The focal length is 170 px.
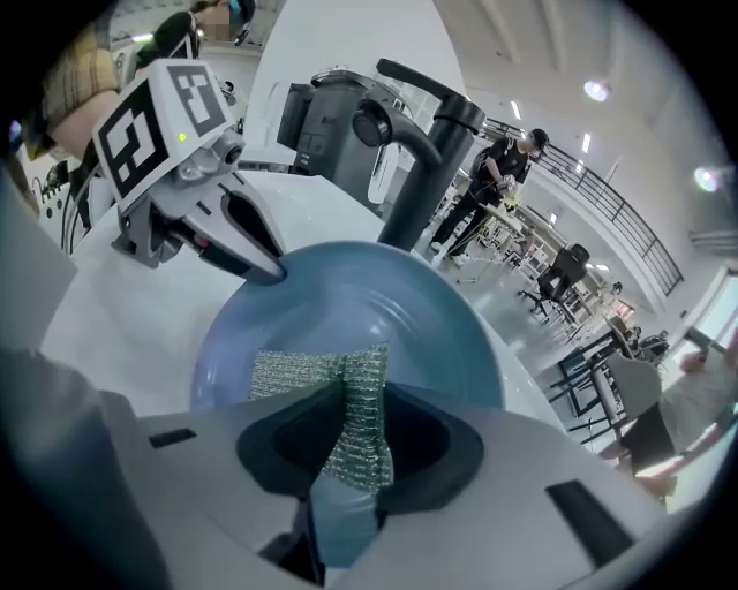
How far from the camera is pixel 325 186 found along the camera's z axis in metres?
0.34

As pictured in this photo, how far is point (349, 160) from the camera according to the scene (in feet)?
2.91

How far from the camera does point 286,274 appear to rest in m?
0.15

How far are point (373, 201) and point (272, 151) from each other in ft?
2.88

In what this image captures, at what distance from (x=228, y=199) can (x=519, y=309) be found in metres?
2.65

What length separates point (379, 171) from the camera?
1056mm

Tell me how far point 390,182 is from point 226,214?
56.91 inches

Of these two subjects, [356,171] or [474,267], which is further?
[474,267]

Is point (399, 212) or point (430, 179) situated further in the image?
point (399, 212)

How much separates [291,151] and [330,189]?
0.47 meters

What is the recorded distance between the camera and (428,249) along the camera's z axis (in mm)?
1747

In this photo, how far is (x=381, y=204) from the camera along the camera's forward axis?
52.59 inches

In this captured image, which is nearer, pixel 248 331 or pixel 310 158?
pixel 248 331

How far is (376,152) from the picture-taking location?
0.93m

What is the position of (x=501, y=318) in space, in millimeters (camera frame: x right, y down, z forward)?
(1245, 184, 1362)

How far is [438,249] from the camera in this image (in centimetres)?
178.1

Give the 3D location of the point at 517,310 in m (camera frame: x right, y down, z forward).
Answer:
(1.825, 0.143, 1.706)
